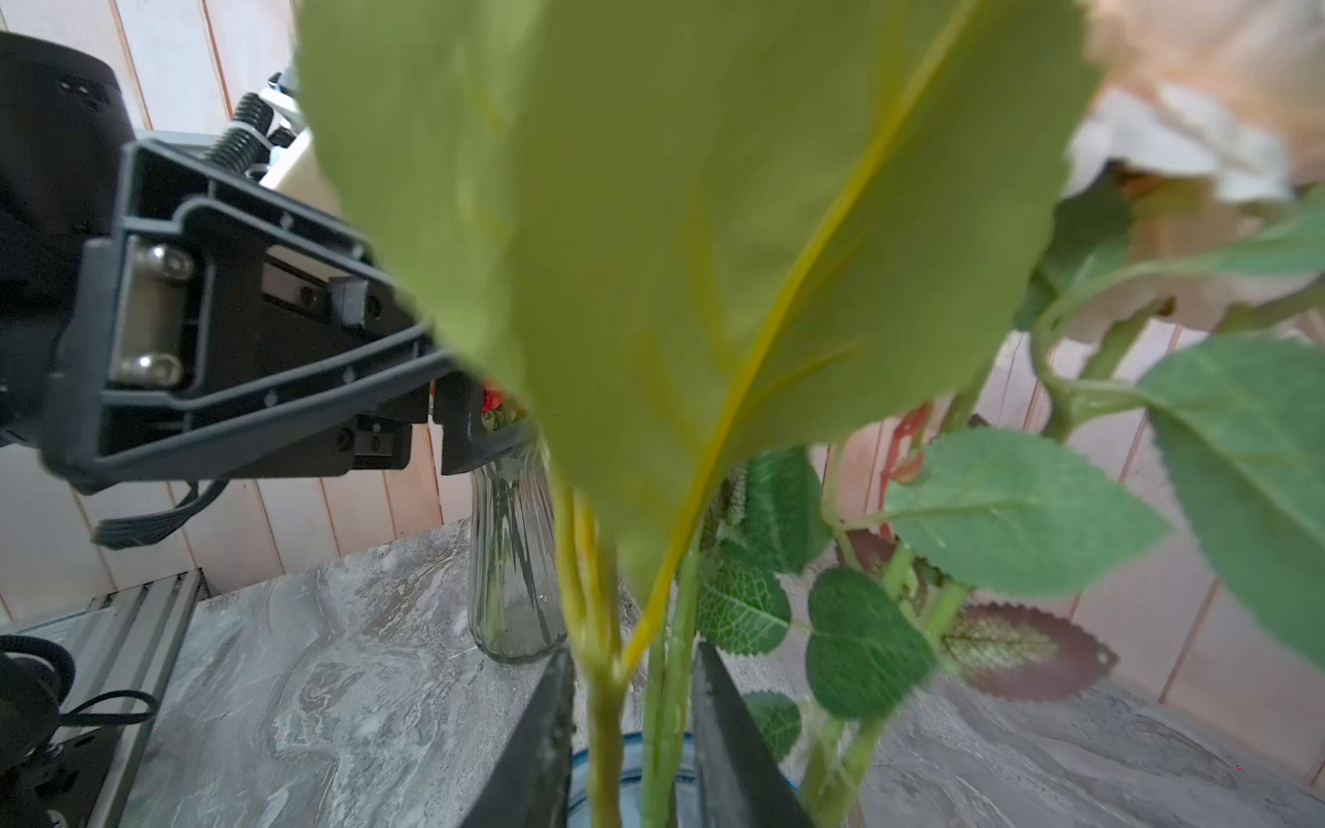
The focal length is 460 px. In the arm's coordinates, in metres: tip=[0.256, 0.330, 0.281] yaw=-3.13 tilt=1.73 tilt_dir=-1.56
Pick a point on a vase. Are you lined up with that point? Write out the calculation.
Vase: pixel (517, 628)
Going straight down, the gripper lands at: (624, 669)
Error right in the picture ≈ -0.110 m
Error up in the picture ≈ 0.295 m
Picture right, in the arm's axes = (cos(yaw), sin(yaw)) = (cos(-3.13), sin(-3.13)) = (-1.000, -0.012)
Picture up, in the arm's axes = (-sin(yaw), cos(yaw)) = (0.012, -1.000)
Move = error right × picture right + error up × picture up = -0.110 × (-1.000, -0.012) + 0.295 × (0.012, -1.000) = (0.114, -0.294) m
Goal = tip + move = (0.256, 0.330) + (0.114, -0.294) = (0.370, 0.036) m
Distance to move = √(0.114² + (-0.294)²) = 0.315 m
Lined up (within 0.02 m)? 0.315 ≥ 0.02, so no
